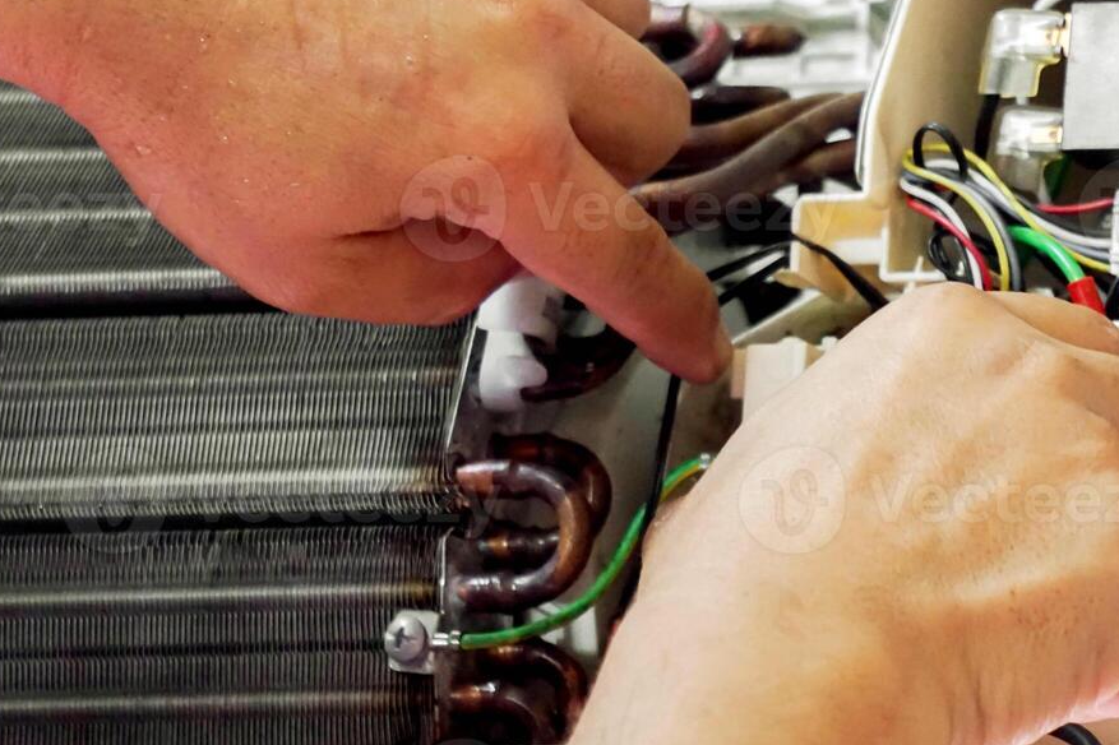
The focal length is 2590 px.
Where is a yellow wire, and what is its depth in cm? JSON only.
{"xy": [1015, 202], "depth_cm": 51.8}
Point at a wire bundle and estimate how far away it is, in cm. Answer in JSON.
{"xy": [995, 220], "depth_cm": 51.5}
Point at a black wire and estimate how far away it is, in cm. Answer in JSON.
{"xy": [653, 489], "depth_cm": 51.9}
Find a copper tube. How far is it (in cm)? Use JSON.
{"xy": [748, 167], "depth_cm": 55.5}
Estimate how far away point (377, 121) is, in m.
0.48
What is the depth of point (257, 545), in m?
0.52
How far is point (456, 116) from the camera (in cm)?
47.8
